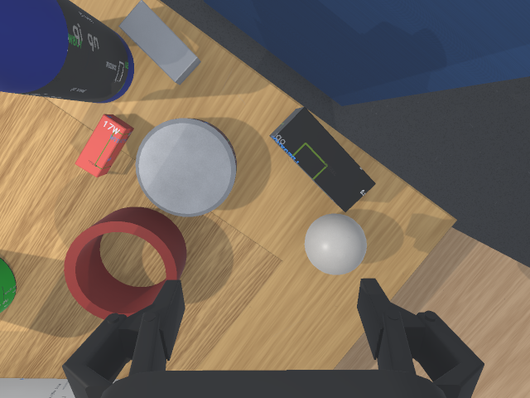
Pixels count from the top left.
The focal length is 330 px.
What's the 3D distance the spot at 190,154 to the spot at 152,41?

94 mm

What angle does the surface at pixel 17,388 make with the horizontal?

90°

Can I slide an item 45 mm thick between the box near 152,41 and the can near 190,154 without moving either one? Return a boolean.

false

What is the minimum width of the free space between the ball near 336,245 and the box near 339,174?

8 mm

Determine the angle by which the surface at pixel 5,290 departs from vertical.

0°

